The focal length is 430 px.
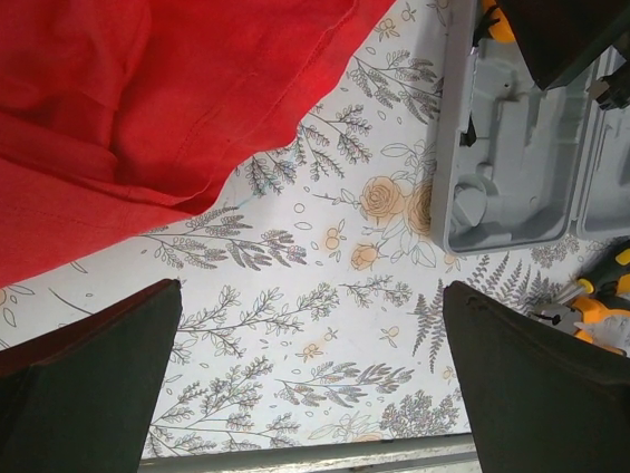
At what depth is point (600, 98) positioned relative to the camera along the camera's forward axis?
0.197 meters

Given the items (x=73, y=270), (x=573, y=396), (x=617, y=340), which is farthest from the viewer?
(x=617, y=340)

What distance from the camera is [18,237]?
0.554 ft

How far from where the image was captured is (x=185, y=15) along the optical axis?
18.2 cm

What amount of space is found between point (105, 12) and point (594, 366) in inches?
7.08

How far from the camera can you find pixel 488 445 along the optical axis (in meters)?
0.110

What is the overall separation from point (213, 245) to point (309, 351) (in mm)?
98

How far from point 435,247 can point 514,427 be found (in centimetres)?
21.4

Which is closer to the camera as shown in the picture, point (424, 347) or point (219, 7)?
point (219, 7)

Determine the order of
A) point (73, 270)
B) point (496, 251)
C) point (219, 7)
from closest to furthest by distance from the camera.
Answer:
point (219, 7)
point (73, 270)
point (496, 251)

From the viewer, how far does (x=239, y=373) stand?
0.265m

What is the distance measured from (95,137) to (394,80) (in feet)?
0.545

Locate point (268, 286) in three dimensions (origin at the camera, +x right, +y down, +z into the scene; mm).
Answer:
(-28, 29, 258)

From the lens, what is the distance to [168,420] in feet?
0.836

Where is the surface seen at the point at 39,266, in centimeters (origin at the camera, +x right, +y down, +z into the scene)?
(-11.6, 1.2, 18.3)

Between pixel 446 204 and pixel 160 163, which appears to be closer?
pixel 160 163

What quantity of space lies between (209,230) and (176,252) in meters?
0.020

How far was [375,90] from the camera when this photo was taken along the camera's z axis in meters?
0.252

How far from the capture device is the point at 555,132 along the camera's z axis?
0.309 m

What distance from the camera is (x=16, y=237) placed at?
16.8cm

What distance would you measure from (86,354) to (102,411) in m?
0.016

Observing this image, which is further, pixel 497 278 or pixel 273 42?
pixel 497 278

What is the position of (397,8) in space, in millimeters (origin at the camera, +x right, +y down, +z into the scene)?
(47, -130, 244)
